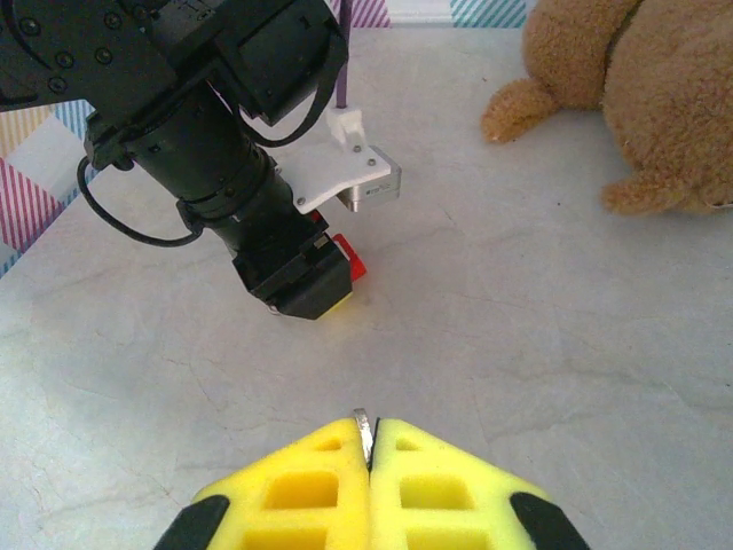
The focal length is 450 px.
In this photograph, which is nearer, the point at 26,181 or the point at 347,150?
the point at 347,150

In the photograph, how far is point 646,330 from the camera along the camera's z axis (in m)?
0.281

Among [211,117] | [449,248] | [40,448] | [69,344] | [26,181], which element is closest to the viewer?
[211,117]

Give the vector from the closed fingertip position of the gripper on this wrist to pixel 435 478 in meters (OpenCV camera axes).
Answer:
(0.010, -0.003, -0.022)

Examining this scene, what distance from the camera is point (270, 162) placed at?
0.903ft

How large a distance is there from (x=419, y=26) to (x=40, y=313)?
556 mm

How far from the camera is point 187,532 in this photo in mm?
56

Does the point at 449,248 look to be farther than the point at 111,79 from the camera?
Yes

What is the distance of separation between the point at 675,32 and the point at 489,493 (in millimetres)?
319

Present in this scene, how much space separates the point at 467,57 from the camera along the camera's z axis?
482 mm

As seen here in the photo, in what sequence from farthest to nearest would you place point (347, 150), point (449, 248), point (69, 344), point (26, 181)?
point (26, 181), point (69, 344), point (449, 248), point (347, 150)

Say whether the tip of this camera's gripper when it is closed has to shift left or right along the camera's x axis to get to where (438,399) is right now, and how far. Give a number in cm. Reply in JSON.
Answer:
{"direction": "right", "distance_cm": 5.0}

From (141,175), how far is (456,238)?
43.7cm

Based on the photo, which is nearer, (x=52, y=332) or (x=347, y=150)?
(x=347, y=150)

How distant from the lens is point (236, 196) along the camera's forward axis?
25.6 centimetres

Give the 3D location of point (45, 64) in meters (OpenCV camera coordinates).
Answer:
(-0.117, -0.079, 0.166)

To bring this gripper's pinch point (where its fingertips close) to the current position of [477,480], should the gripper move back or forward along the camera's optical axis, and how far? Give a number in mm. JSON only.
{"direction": "back", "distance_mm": 26}

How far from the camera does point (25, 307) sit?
51.8cm

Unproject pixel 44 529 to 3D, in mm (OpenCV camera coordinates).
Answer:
(-251, 200, 353)

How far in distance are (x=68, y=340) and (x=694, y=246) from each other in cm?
55.8

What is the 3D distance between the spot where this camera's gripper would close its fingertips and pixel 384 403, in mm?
228

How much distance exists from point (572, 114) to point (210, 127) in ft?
1.038

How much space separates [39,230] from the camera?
0.635 m

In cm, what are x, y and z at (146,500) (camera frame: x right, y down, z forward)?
(-16.3, 16.9, 33.7)

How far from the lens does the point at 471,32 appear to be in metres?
0.504

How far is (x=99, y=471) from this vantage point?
1.197 ft

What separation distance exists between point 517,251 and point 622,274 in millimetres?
72
